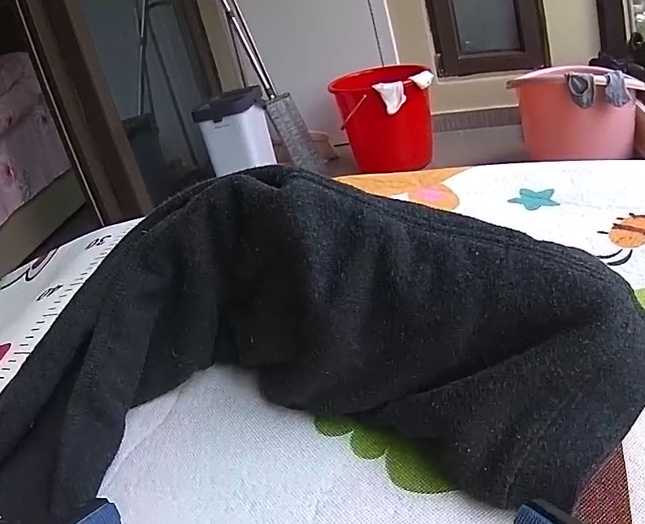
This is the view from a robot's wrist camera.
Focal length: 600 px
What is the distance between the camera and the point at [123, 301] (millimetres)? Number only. 327
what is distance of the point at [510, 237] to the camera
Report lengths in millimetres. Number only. 275
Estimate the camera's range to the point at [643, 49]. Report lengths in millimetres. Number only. 1742
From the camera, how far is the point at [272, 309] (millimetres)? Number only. 323
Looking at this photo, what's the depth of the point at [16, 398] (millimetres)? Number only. 316
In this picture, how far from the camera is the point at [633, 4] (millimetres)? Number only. 1840
